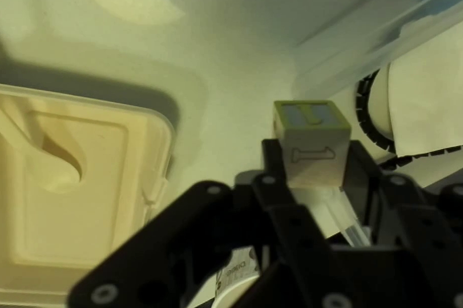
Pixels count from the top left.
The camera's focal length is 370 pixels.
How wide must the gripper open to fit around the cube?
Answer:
Around 0.030 m across.
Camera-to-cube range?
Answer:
About 0.159 m.
